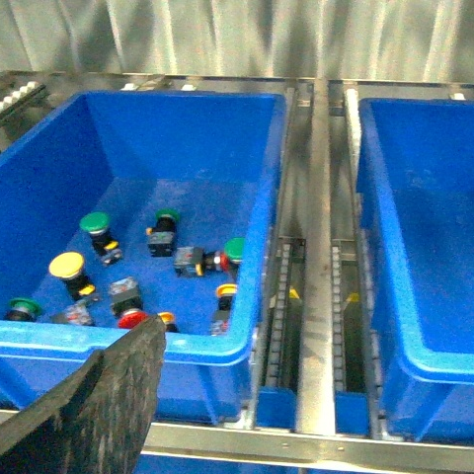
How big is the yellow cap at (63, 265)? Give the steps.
True size: about 4.3 cm
Edge pixels: (49, 265), (83, 265)
Apparent size = 83 - 49 = 34 px
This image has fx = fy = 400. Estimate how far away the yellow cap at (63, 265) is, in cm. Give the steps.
Depth = focal length * true size / apparent size = 400 * 4.3 / 34 = 50.6 cm
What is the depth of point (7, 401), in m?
0.398
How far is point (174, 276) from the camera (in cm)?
56.3
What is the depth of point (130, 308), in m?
0.495
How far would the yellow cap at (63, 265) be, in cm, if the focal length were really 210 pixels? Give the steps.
Depth = focal length * true size / apparent size = 210 * 4.3 / 34 = 26.6 cm
